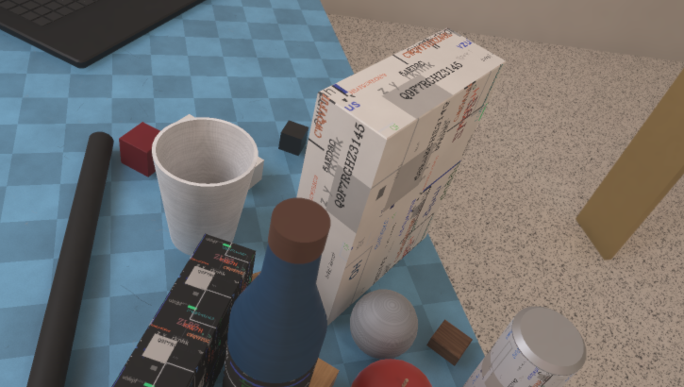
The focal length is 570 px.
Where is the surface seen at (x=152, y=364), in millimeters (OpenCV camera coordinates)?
(-120, 108, 361)

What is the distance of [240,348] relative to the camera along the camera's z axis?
333mm

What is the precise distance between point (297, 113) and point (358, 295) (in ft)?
0.920

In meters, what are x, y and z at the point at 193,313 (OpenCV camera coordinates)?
(-0.102, 0.083, 0.392)

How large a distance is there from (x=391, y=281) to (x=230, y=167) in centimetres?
19.2

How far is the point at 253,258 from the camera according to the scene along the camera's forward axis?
1.443 feet

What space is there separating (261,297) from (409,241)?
0.905ft

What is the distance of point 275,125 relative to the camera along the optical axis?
2.289 feet

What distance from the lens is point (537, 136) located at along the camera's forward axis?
2.410 m

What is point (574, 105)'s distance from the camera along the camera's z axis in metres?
2.653

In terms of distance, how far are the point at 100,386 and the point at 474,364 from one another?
1.032 feet

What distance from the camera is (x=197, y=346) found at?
37.5 centimetres

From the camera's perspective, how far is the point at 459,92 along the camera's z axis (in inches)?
16.25

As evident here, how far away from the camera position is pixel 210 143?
20.83 inches

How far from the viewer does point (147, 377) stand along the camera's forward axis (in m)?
0.355

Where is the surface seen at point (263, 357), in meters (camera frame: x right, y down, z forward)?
(-0.045, 0.094, 0.327)

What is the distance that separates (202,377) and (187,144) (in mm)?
218
